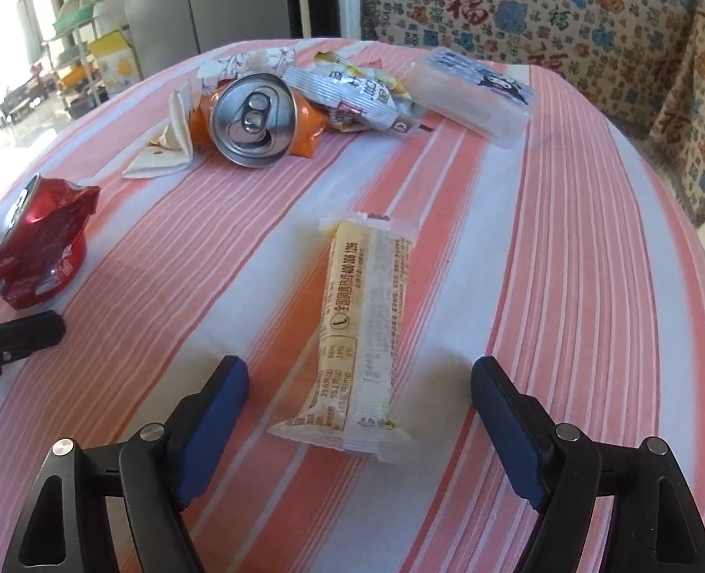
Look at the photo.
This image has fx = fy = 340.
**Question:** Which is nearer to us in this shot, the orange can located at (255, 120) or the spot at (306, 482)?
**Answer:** The spot at (306, 482).

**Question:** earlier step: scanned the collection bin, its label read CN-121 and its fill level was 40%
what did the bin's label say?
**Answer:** CN-121

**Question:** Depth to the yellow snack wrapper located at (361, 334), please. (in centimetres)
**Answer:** Approximately 10.7 cm.

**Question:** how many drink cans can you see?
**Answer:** two

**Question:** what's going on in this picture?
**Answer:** a gripper is over a table with a striped pink and white cloth, with a food wrapper between its fingers and crushed cans, more wrappers and a clear plastic box around it.

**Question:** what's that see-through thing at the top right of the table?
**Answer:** a clear plastic box

